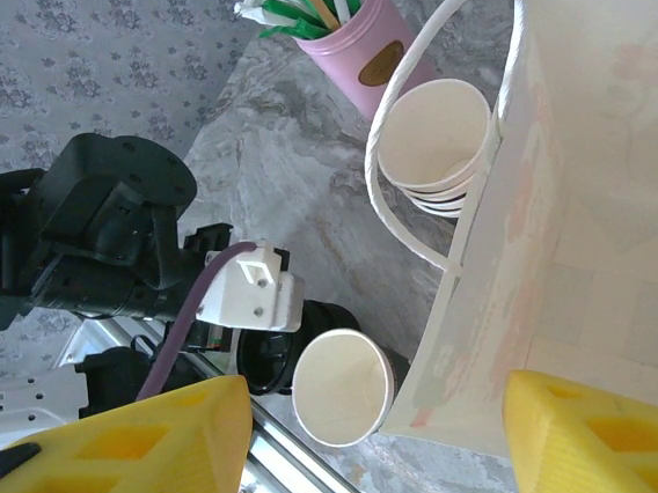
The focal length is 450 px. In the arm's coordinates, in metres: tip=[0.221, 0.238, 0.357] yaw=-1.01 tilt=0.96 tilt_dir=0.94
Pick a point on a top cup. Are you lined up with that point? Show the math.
Top cup: pixel (431, 145)
Where the gripper would land if it went straight down: (572, 415)
Error right in the image ≈ -0.063 m
Error up in the image ≈ 0.218 m
Image right, in the arm's axes = (cos(yaw), sin(yaw)) = (cos(-1.01), sin(-1.01)) = (0.532, -0.847)
Image up, in the arm's axes = (-sin(yaw), cos(yaw)) = (0.847, 0.532)
Move = error right × image right + error up × image up = -0.063 × (0.532, -0.847) + 0.218 × (0.847, 0.532) = (0.151, 0.169) m
Target = tip + move = (0.221, 0.238) + (0.151, 0.169) = (0.372, 0.407) m
Distance to move = √(0.151² + 0.169²) = 0.227 m
Lined up (within 0.02 m)? 0.227 ≥ 0.02, so no
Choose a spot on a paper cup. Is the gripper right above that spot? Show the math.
Paper cup: pixel (349, 380)
Where the gripper would land if it went straight down: (572, 415)
Error right in the image ≈ -0.191 m
Error up in the image ≈ 0.036 m
Image right, in the arm's axes = (cos(yaw), sin(yaw)) = (cos(-1.01), sin(-1.01)) = (0.532, -0.847)
Image up, in the arm's axes = (-sin(yaw), cos(yaw)) = (0.847, 0.532)
Move = error right × image right + error up × image up = -0.191 × (0.532, -0.847) + 0.036 × (0.847, 0.532) = (-0.071, 0.181) m
Target = tip + move = (0.221, 0.238) + (-0.071, 0.181) = (0.150, 0.419) m
Distance to move = √((-0.071)² + 0.181²) = 0.194 m
Lined up (within 0.02 m)? 0.194 ≥ 0.02, so no
